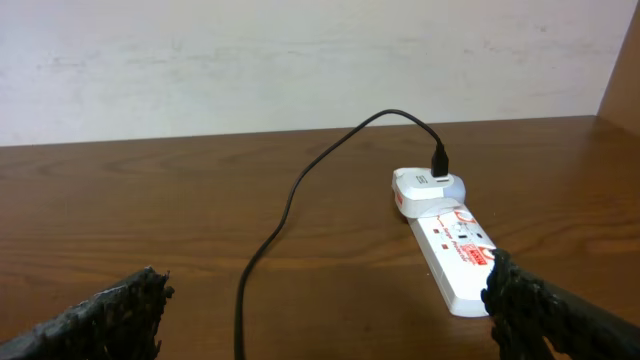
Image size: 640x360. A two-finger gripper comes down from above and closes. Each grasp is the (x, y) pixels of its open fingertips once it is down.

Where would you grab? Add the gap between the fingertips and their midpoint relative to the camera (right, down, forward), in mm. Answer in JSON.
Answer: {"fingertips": [[419, 257], [497, 249]], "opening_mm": 80, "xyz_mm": [140, 74, 319]}

